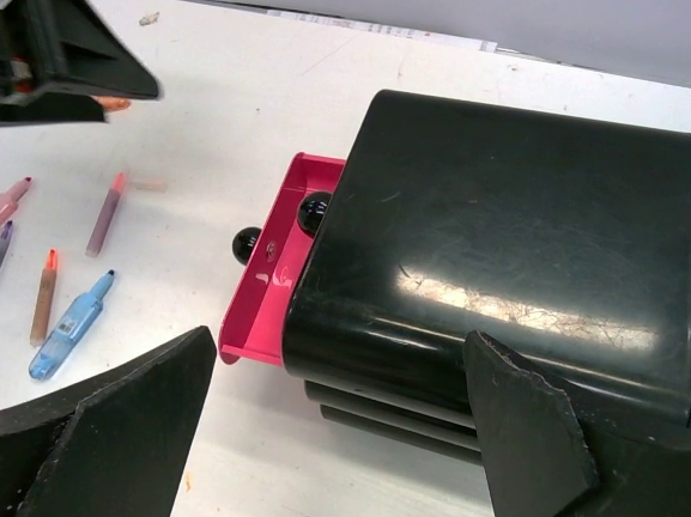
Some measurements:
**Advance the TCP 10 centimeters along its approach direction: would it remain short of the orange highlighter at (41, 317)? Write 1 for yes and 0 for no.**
1

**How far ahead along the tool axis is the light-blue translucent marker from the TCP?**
18.2 centimeters forward.

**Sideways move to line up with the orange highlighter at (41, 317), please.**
About 30.0 centimeters to the left.

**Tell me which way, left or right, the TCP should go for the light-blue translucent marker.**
Left, that's it.

